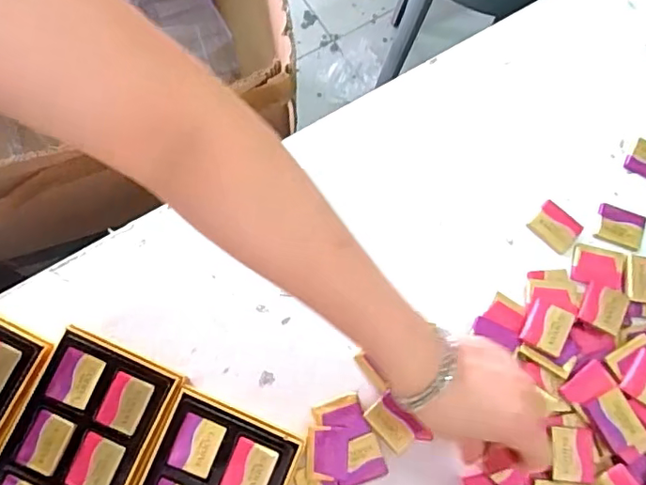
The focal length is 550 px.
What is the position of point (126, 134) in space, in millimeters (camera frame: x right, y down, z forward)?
(-92, -50, 253)

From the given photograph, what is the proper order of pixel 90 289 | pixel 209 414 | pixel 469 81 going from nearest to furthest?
1. pixel 209 414
2. pixel 90 289
3. pixel 469 81

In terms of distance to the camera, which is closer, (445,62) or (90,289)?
(90,289)

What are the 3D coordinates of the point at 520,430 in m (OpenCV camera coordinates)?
(0.123, 0.118, 0.357)

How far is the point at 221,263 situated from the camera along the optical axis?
0.48 meters

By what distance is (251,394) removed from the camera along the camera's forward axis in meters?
0.45

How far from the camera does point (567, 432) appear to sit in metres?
0.45

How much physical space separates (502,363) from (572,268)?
15.9cm

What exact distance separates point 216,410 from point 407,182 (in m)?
0.26

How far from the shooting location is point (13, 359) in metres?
0.41

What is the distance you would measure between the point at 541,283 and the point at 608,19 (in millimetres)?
279

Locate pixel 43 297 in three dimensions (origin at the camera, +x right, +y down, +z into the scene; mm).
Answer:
(-240, 47, 459)

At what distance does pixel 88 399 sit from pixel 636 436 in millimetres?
421

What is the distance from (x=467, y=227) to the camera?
50.6 centimetres

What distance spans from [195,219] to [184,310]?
170 millimetres

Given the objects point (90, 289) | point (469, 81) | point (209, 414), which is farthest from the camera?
point (469, 81)

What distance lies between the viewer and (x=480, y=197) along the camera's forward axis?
513 mm

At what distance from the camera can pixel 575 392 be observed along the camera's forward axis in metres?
0.45

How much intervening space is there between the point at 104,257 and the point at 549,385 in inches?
15.21

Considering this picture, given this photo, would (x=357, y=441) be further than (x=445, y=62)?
No

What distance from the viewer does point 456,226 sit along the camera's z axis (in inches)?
20.00

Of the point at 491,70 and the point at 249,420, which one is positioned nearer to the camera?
the point at 249,420

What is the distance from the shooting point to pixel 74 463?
0.40 m
